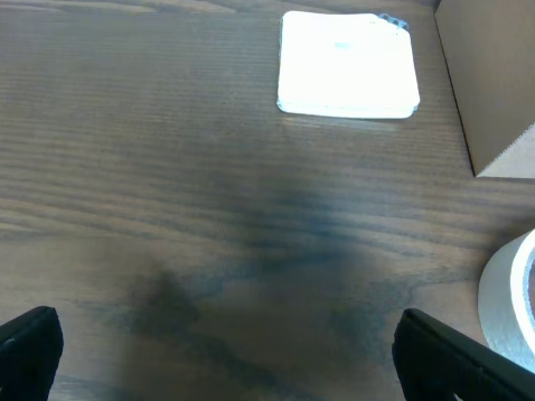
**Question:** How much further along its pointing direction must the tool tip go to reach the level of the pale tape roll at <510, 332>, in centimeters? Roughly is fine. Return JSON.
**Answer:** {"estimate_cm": 3}

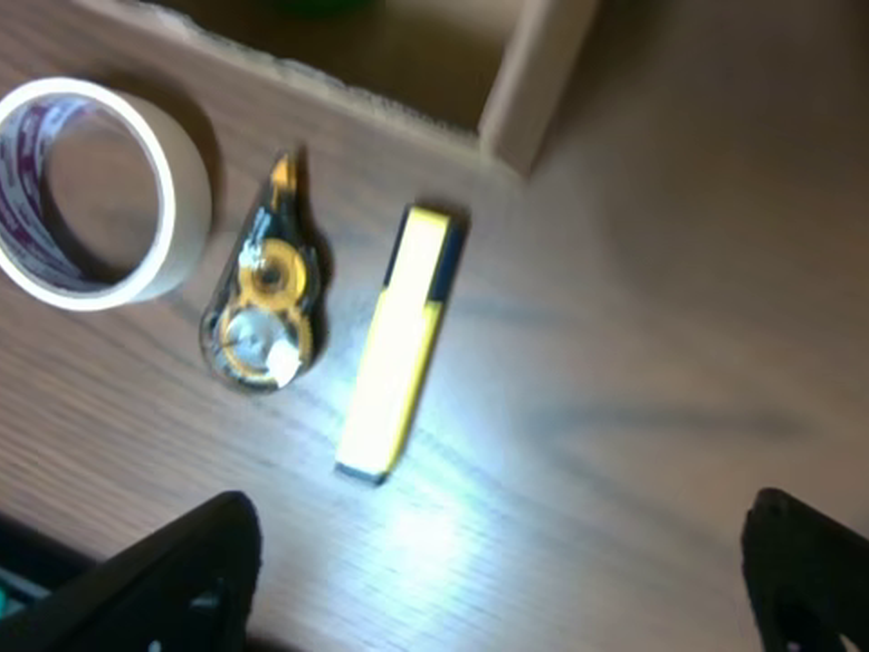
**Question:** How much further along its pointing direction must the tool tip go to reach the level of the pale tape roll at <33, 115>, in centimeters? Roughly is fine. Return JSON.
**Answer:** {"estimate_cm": 17}

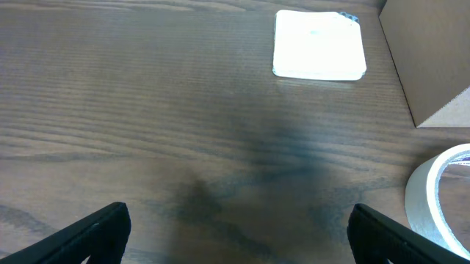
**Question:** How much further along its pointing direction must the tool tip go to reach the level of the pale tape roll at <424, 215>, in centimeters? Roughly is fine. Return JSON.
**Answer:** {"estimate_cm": 4}

